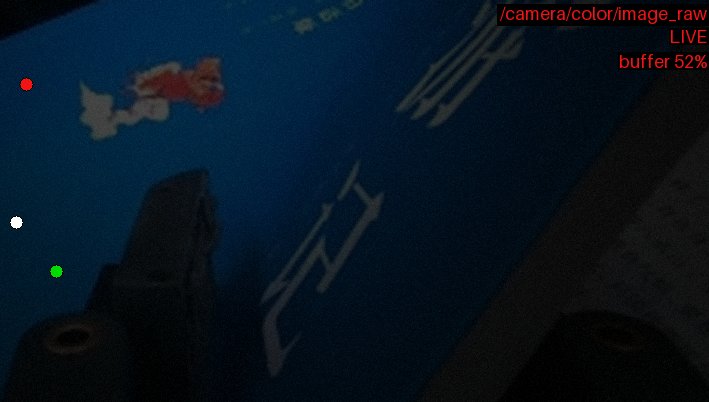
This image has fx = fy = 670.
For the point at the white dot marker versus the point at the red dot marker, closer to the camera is the point at the white dot marker.
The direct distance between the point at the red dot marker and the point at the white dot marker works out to five centimetres.
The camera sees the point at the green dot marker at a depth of eleven centimetres.
